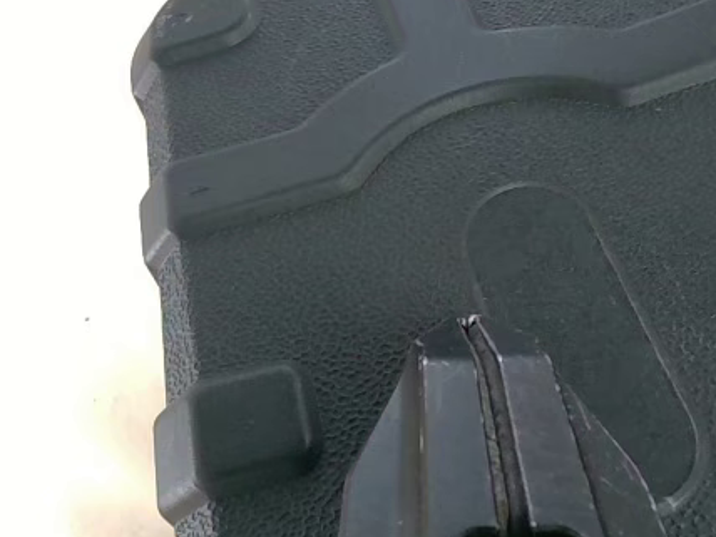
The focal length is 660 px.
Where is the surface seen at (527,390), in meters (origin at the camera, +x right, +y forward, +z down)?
(0.020, 0.075, 0.014)

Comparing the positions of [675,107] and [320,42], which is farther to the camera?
[320,42]

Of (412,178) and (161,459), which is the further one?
(412,178)

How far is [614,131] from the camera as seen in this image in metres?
0.129

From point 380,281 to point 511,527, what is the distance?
6.5cm

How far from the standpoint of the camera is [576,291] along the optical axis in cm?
11.1

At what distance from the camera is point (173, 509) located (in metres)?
0.095

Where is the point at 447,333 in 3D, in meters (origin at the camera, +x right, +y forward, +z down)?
(0.014, 0.100, 0.010)

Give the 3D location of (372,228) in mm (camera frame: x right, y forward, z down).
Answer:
(3, 127, -8)

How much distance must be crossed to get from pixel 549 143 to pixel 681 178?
0.026 meters

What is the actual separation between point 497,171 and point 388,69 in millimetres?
37

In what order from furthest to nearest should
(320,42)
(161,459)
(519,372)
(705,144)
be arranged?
(320,42) > (705,144) > (161,459) > (519,372)

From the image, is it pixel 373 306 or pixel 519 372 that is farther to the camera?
pixel 373 306

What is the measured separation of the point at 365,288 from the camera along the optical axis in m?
0.120

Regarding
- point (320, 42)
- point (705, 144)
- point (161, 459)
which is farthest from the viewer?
point (320, 42)

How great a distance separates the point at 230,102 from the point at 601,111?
0.082 metres

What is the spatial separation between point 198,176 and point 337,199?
1.20 inches

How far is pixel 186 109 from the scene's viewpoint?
0.158m

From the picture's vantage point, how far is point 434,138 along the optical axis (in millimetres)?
137

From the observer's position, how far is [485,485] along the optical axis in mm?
61

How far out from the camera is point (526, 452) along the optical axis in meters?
0.064

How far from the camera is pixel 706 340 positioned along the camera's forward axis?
0.331 feet
